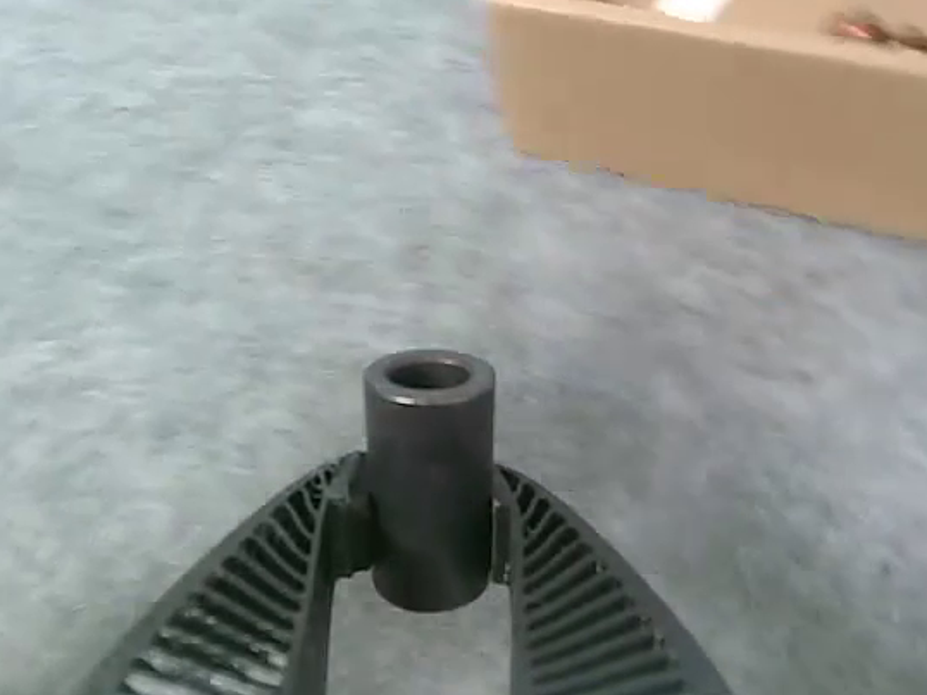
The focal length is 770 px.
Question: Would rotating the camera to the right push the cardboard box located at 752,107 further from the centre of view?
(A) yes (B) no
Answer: B

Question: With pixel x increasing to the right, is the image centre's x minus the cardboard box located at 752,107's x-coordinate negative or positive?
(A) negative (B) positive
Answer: A

